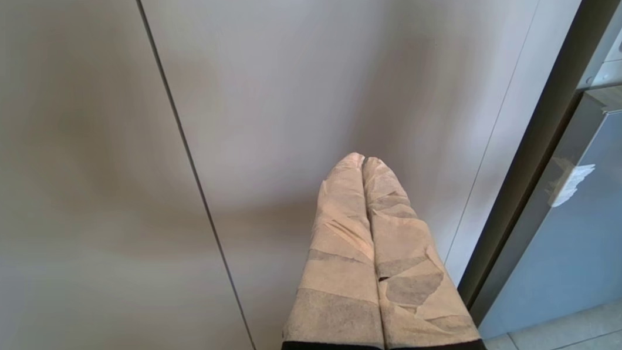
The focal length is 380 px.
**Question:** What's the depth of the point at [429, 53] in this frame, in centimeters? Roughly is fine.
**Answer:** About 48 cm from the camera.

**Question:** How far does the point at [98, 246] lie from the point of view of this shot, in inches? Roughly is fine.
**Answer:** Estimated at 22 in.

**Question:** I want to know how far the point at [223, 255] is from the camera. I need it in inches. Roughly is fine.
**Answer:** 25 in from the camera.

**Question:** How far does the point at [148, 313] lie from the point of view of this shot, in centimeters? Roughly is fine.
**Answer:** It's 69 cm away.

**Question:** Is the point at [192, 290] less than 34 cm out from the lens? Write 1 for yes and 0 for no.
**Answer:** 0

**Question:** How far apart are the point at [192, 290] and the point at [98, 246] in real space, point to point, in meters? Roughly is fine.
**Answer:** About 0.19 m apart.

